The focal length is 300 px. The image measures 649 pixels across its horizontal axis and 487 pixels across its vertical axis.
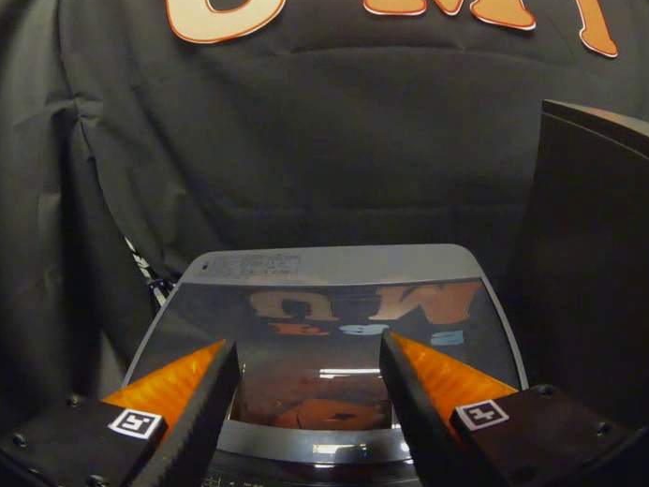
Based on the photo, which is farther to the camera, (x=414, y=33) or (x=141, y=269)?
(x=141, y=269)

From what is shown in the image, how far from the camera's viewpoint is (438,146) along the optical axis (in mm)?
577

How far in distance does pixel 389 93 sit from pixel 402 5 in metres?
0.228

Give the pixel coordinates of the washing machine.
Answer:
[317,399]

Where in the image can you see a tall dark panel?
(626, 267)

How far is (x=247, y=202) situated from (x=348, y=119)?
0.336m

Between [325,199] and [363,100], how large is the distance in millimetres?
269

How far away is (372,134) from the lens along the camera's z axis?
1.902ft

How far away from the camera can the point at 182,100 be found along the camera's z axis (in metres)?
0.567

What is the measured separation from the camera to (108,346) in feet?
2.319

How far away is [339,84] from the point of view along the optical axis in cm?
51.9

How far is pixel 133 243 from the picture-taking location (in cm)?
70.9

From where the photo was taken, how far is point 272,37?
46.0 centimetres

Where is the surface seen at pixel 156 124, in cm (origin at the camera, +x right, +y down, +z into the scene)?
(-41.7, -33.3, 60.9)

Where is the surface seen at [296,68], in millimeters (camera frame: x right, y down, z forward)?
(-52, -397, 504)

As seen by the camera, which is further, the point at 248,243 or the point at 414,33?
the point at 248,243

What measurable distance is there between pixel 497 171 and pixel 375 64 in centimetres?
38.4

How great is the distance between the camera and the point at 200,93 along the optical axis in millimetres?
554

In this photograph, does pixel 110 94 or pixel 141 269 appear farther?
pixel 141 269
